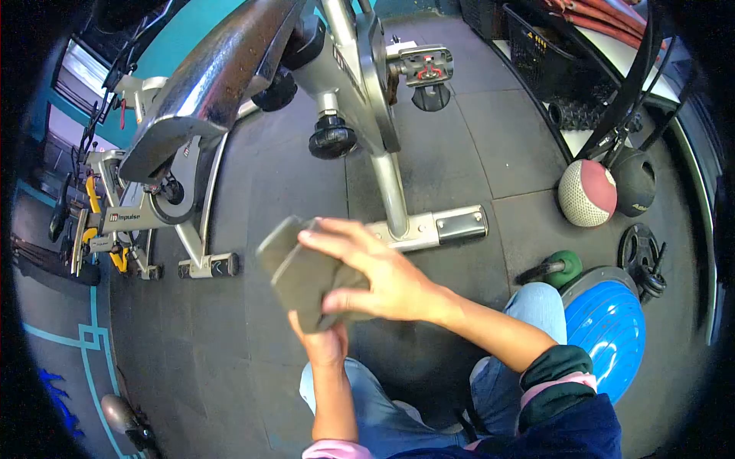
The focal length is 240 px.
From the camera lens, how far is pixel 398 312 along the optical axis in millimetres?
233

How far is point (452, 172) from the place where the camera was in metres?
0.774

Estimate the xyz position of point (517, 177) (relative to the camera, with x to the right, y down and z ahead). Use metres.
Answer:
(0.524, -0.188, 0.718)

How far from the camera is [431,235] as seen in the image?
2.157ft

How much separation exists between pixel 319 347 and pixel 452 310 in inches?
5.94

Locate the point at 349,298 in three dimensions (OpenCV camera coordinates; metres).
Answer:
(-0.022, 0.068, 0.225)

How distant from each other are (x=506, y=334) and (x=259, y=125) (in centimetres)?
145.5

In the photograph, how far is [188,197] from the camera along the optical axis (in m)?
0.862

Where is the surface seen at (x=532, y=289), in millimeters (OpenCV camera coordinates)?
(306, 114, 362)

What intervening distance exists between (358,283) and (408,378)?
0.576 meters

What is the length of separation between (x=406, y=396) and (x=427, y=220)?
0.572 metres

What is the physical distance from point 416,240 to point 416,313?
1.424 feet

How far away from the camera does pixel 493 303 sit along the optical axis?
63.2 centimetres

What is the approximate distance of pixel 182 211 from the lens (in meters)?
0.826

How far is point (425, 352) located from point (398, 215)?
1.348 feet

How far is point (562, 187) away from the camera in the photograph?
54.5cm

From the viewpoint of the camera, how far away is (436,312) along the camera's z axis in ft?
0.782

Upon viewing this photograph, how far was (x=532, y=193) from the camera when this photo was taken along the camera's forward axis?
2.270 feet
